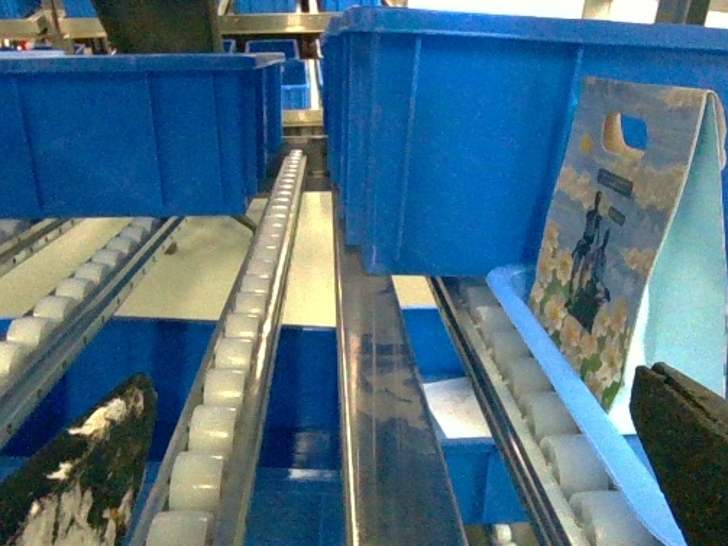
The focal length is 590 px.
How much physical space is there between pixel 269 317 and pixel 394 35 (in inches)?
8.34

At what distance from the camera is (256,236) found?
0.61 metres

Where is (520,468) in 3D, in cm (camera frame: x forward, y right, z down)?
(27.5, 7.3, 9.1)

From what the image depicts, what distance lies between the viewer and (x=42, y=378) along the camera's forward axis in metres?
0.38

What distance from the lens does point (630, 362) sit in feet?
0.86

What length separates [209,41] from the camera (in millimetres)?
1638

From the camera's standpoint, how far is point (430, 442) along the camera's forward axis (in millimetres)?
257

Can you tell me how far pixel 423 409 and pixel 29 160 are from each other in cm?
53.9

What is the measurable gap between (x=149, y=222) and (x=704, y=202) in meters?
0.55

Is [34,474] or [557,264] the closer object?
[34,474]

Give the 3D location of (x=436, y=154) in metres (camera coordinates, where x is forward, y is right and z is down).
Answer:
(0.376, 0.047, -0.077)

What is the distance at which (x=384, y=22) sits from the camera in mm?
336

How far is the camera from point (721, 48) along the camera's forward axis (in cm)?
36.1

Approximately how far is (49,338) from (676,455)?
1.328 feet

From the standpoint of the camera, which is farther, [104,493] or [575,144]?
[575,144]

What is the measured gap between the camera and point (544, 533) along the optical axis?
0.810ft

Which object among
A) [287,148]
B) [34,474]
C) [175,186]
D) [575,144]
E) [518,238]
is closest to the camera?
[34,474]

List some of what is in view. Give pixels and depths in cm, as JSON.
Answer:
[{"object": "conveyor", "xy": [236, 346], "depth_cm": 37.5}]
